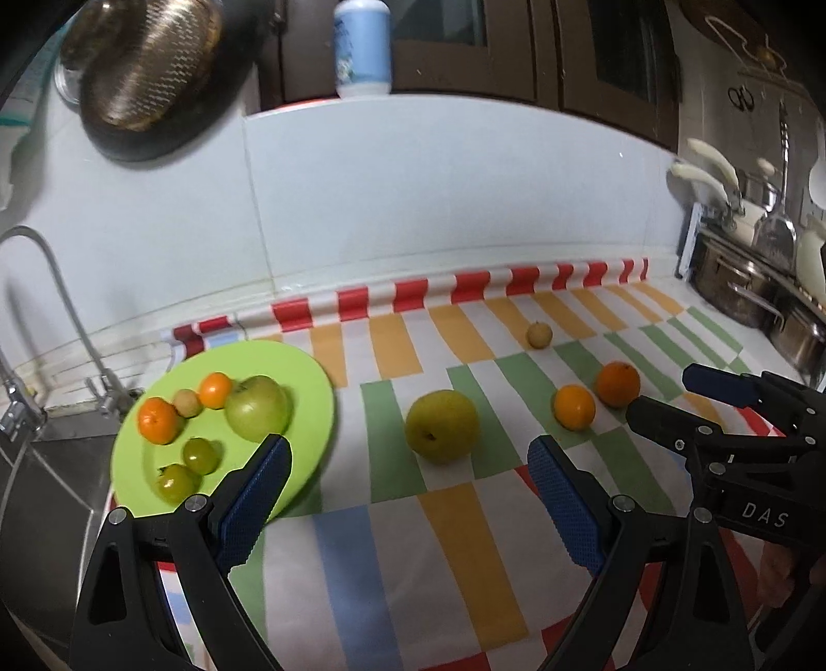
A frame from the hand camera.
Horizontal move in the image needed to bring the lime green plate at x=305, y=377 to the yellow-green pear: right.
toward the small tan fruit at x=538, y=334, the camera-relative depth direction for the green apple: farther
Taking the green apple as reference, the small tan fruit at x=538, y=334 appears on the right side in the photo.
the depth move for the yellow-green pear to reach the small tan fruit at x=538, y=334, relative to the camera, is farther
